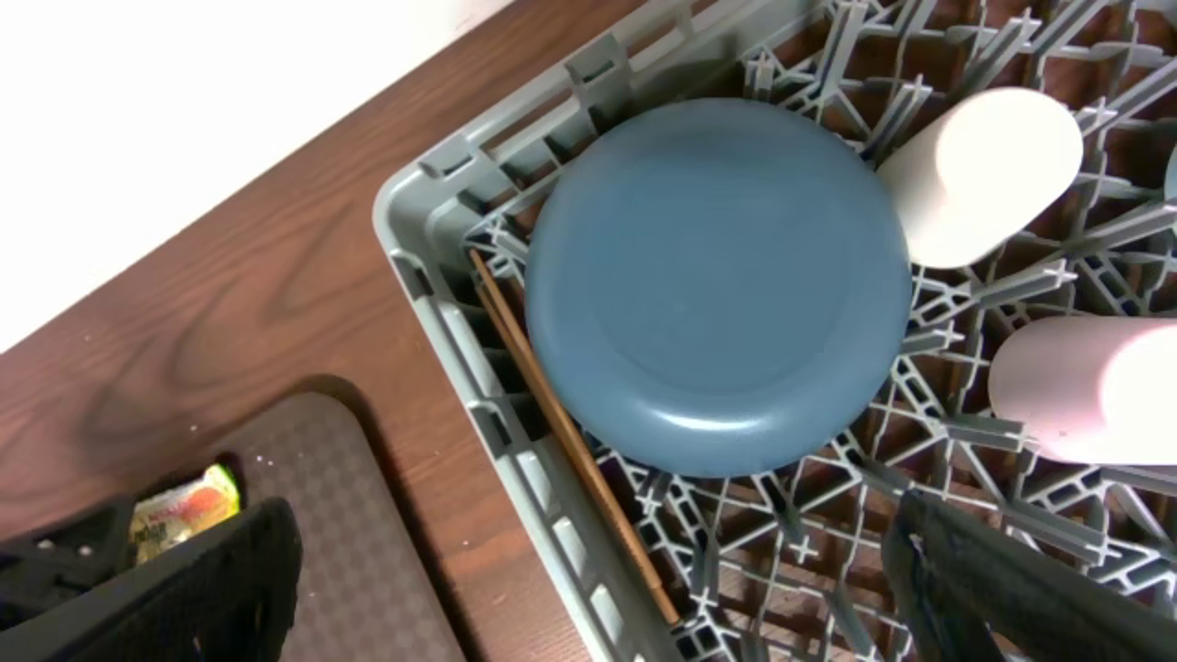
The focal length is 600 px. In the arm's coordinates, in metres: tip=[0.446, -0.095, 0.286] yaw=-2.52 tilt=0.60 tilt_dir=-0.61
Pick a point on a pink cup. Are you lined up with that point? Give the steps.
Pink cup: at (1085, 368)
Where the gripper would land if lowered vertically: (677, 455)
Error right in the image ~ 0.172 m
Error up in the image ~ 0.039 m
Image right, in the arm's axes = (cos(yaw), sin(yaw)) = (cos(-2.52), sin(-2.52)) = (-0.813, -0.582)
Image up, in the arm's axes = (-sin(yaw), cos(yaw)) = (0.582, -0.813)
Move = error right * image right + error up * image up = 0.172 * (-0.813, -0.582) + 0.039 * (0.582, -0.813) = (-0.117, -0.132) m
New position = tip + move = (0.446, -0.095) + (-0.117, -0.132) = (0.329, -0.227) m
Distance to move = sqrt((-0.117)**2 + (-0.132)**2) = 0.176 m
Lined up (within 0.02 m)? 0.176 >= 0.02, so no
